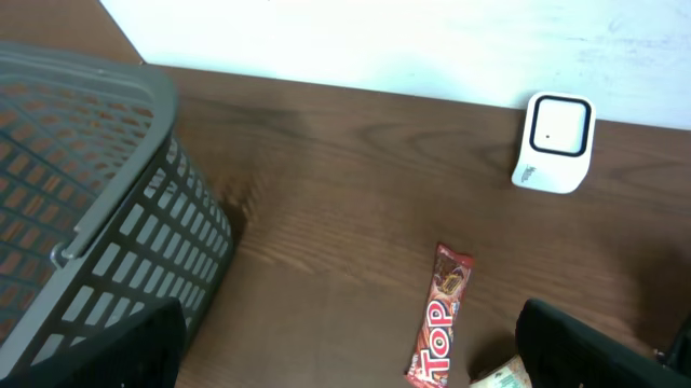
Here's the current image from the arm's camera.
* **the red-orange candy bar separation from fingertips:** 374 mm
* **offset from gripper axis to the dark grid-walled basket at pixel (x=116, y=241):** left by 187 mm; down by 86 mm
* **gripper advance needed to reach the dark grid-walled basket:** 164 mm
